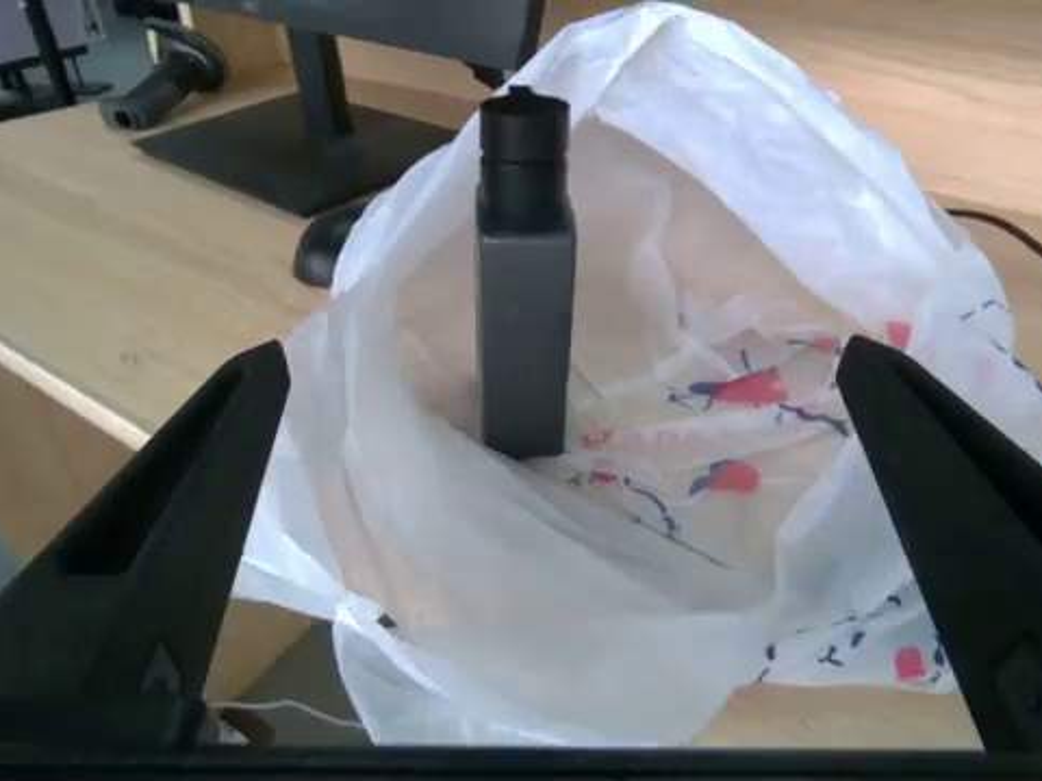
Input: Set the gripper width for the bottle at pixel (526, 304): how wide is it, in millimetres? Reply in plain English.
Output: 31 mm, roughly.
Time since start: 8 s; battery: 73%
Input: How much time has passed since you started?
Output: 8 seconds
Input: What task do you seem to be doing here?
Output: I seem to be putting a dark bottle into a plastic bag or taking it out.
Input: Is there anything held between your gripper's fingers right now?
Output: No, my fingers are open and don't seem to be gripping anything.
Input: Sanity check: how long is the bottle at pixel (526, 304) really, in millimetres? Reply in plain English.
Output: Maybe 135 mm.
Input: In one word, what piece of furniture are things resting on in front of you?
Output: Desk
